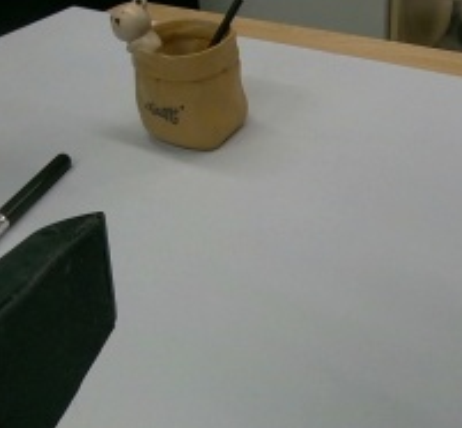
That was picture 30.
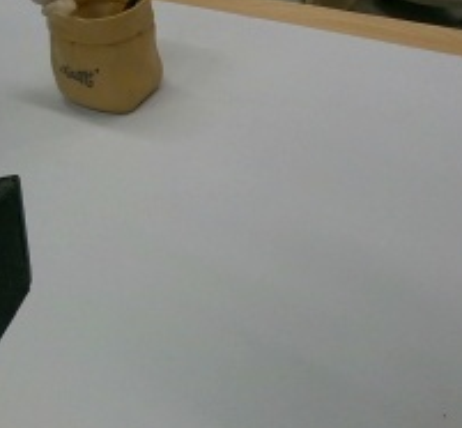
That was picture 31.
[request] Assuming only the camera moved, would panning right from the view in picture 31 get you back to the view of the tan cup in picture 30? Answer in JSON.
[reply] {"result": "no"}
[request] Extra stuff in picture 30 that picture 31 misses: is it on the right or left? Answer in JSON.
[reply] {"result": "left"}
